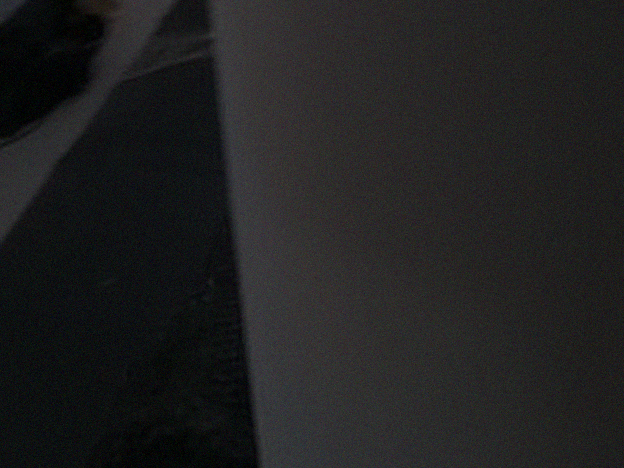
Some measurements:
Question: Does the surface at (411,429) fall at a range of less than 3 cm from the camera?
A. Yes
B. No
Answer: B

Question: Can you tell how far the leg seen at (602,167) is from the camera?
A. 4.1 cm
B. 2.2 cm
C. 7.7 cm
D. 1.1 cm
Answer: A

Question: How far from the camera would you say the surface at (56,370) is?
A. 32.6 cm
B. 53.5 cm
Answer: A

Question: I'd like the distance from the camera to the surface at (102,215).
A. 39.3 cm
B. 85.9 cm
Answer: A

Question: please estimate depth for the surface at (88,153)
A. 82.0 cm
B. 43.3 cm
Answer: B

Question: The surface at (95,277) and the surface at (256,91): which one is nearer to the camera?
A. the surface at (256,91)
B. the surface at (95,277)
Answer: A

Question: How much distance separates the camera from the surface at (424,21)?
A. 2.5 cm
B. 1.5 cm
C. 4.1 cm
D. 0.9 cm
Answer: C

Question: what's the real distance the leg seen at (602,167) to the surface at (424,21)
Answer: 1.0 cm

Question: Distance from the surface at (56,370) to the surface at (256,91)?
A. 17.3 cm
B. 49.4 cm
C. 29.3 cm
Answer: C

